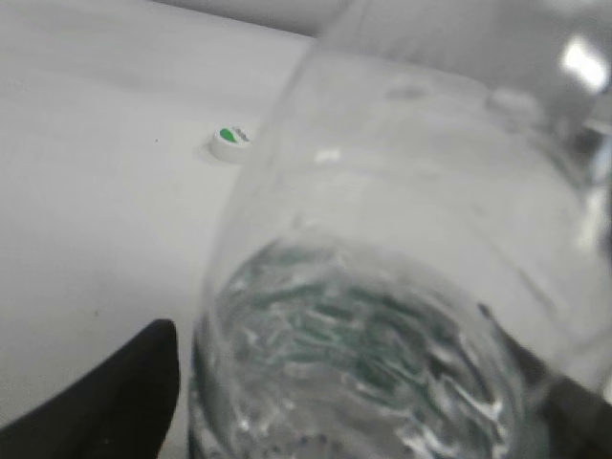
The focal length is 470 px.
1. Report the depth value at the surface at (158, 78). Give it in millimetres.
428 millimetres.
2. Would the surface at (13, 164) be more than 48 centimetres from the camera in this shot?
No.
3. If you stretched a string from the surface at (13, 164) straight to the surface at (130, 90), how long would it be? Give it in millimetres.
Roughly 145 millimetres in a straight line.
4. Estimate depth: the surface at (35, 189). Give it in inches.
Maybe 10.0 inches.
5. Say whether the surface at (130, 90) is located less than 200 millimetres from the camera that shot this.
No.
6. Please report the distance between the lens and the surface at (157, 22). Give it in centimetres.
Maybe 58.8 centimetres.
